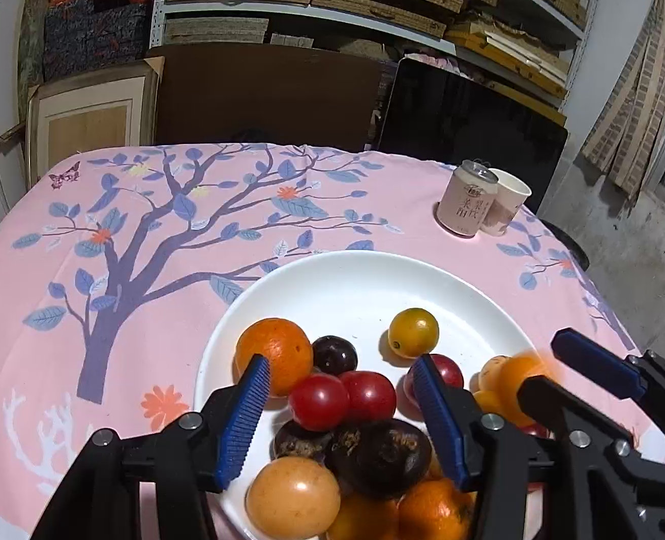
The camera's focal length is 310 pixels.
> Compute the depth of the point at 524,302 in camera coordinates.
~318 millimetres
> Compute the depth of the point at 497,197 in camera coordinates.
~380 millimetres
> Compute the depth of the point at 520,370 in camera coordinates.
~171 millimetres
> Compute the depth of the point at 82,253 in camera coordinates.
~237 millimetres
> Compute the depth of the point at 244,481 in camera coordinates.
~127 millimetres
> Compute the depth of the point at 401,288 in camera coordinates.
~264 millimetres
